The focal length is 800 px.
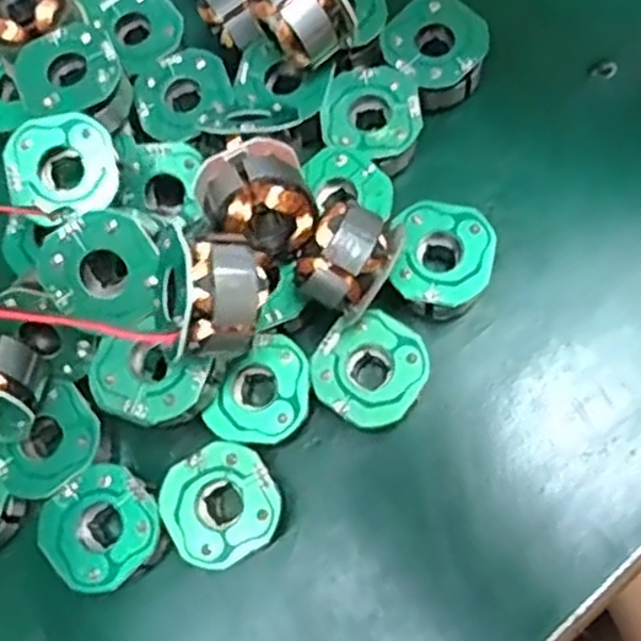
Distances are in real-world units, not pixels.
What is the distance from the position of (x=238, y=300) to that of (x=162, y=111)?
97 millimetres

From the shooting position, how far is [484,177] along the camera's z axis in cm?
25.8

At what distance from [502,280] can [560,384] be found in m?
0.036

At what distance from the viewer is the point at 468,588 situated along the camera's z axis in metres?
0.229

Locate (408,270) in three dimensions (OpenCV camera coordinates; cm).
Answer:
(2.5, -1.4, 22.8)

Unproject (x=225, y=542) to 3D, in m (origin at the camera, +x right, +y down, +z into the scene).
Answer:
(-0.025, 0.058, 0.214)

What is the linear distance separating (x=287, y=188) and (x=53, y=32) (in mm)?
95

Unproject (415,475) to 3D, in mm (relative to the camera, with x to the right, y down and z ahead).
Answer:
(28, 45, 238)

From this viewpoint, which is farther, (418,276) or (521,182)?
(521,182)

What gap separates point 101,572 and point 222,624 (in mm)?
39

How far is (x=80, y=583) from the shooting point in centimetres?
21.3

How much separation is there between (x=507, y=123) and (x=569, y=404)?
0.094 meters

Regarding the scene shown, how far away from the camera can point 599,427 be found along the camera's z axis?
235 mm

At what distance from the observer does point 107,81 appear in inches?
9.06

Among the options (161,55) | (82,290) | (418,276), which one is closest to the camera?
(82,290)

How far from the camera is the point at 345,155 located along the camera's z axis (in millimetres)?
239

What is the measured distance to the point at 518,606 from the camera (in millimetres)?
226

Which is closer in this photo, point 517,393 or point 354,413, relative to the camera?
point 354,413

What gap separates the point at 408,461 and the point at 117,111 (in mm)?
138

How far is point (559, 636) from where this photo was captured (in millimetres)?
221

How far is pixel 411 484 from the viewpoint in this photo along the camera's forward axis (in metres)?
0.237

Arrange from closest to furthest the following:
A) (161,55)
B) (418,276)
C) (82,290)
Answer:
(82,290)
(418,276)
(161,55)

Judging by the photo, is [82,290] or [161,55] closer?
[82,290]
